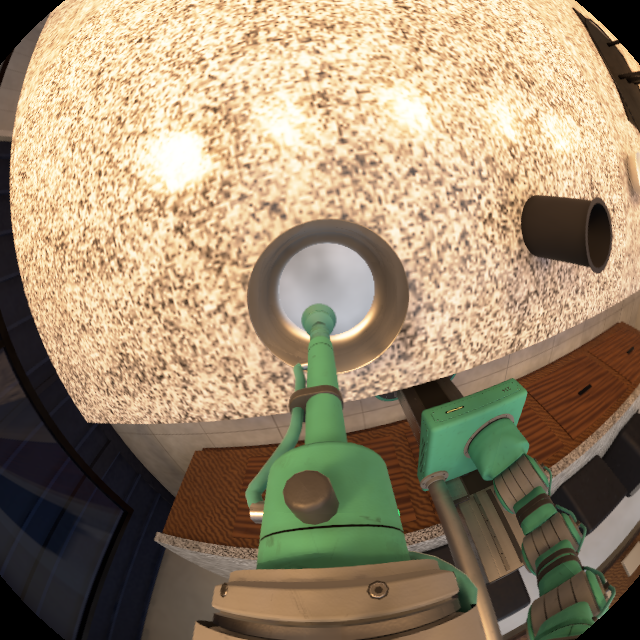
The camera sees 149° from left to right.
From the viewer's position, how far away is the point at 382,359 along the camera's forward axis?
360 millimetres

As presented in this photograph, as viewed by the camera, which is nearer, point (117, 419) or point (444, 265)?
point (444, 265)

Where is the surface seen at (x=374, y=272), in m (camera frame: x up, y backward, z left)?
(0.060, -0.303, -0.069)

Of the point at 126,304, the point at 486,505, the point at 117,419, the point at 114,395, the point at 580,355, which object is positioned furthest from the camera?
the point at 580,355

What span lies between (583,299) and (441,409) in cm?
45.4

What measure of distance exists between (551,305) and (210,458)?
6.874 ft

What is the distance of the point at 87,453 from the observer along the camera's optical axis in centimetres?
128.0

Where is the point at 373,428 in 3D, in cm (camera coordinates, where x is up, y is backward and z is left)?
(-77.3, -161.3, -38.1)

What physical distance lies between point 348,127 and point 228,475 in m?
1.88

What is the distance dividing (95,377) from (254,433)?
1440 millimetres

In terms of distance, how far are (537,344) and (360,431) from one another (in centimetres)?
160.3

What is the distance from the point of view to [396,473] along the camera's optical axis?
119.0 centimetres

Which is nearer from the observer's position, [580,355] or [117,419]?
[117,419]

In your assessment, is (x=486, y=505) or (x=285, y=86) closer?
(x=285, y=86)

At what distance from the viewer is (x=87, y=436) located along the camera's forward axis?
51.92 inches

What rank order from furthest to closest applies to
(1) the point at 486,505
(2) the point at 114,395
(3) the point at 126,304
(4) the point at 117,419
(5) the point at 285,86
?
(1) the point at 486,505 > (4) the point at 117,419 > (2) the point at 114,395 > (3) the point at 126,304 > (5) the point at 285,86

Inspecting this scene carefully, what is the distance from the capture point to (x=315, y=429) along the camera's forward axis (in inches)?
3.70

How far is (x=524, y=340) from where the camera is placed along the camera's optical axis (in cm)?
36.1

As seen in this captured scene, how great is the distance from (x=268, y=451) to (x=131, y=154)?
70.84 inches

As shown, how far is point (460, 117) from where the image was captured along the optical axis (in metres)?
0.23

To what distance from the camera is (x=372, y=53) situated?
0.633ft

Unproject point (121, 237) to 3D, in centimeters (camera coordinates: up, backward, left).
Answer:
(12.7, -27.7, 30.4)

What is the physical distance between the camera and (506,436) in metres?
0.43
